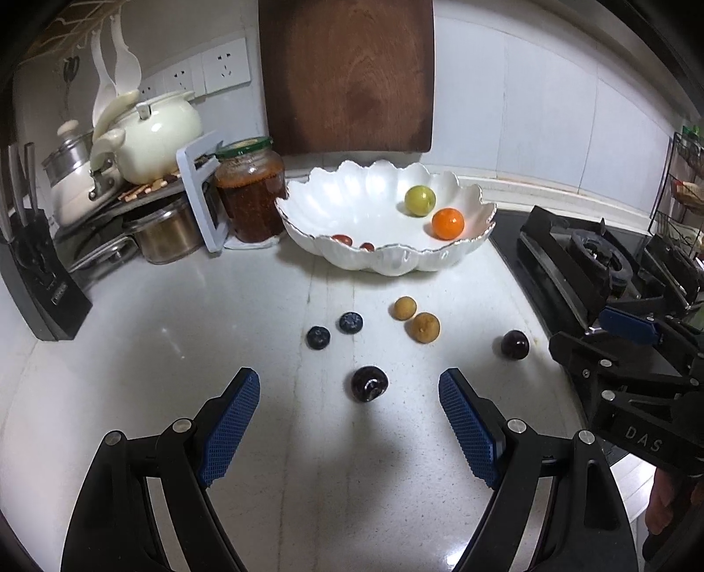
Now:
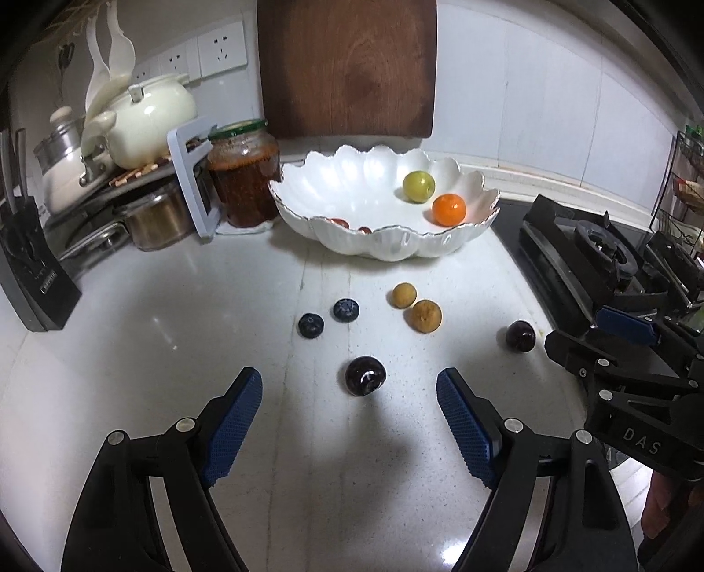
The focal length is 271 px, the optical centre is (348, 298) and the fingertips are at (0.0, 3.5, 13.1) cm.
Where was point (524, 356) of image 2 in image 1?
[518, 363]
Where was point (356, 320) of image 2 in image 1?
[360, 332]
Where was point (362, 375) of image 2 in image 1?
[366, 383]
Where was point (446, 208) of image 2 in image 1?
[445, 222]
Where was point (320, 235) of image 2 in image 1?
[325, 252]
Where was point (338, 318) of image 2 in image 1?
[343, 330]
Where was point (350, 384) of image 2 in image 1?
[356, 391]
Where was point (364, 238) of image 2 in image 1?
[366, 255]
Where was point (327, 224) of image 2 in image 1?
[332, 243]
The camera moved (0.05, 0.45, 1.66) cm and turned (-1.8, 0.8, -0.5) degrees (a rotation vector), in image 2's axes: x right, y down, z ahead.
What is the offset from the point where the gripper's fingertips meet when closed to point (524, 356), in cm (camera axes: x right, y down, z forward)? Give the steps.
Match in image 1: (518, 363)
Lens distortion: large, but it has little effect on this depth
Without the rotation = (518, 363) rotated by (1.8, -0.8, 0.5) degrees = (511, 355)
Disparity in x = 511 - 524 = -13 px
Pixels from centre = 511 - 348 = 163 px
Depth = (focal length × move right - pixels from centre × move ahead) / disparity = (271 × 0.05 - 163 × 1.66) / (-13) = (13.55 - 270.58) / (-13) = -257.03 / (-13) = 19.8 cm
Right of the camera ≈ 15.5 cm
Down from the camera ≈ 5.1 cm
From the fingertips = (right, down, depth) - fingertips = (15.5, 5.1, 19.8) - (0.0, 3.5, 13.1) = (15.5, 1.6, 6.7) cm
If I closed now, would that point be between the fingertips? no
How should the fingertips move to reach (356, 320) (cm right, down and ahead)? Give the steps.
Match in image 1: (360, 332)
Lens distortion: small
Without the rotation = (360, 332) rotated by (1.8, -0.8, 0.5) degrees = (356, 323)
Disparity in y = 323 - 320 = 3 px, too small to triangulate
Estimated depth ≈ 23.9 cm
Right of the camera = (x - centre x) × depth / focal length = (356 - 348) × 23.9 / 271 = 0.7 cm
Down from the camera = (y - centre y) × depth / focal length = (320 - 298) × 23.9 / 271 = 1.9 cm
From the fingertips = (right, down, depth) - fingertips = (0.7, 1.9, 23.9) - (0.0, 3.5, 13.1) = (0.7, -1.6, 10.8) cm
If I closed now, would that point be between the fingertips? no
